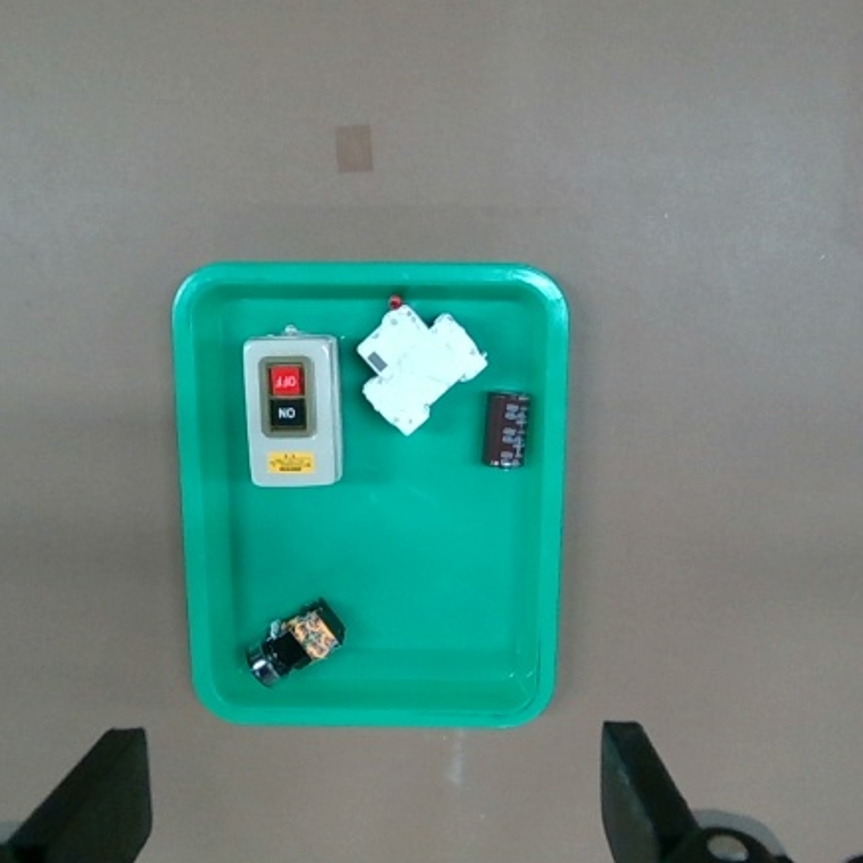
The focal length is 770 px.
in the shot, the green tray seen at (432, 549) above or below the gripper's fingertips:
Above
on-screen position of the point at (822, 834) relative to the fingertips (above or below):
Below
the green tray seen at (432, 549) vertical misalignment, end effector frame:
1.8 inches down
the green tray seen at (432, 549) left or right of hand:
Right
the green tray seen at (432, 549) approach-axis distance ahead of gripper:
15.6 inches
